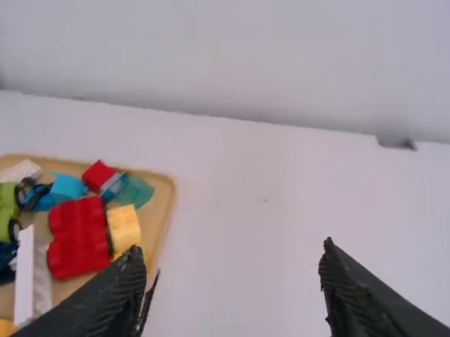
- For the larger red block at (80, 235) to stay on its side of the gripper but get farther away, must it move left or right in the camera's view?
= left
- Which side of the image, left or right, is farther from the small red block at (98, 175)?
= right
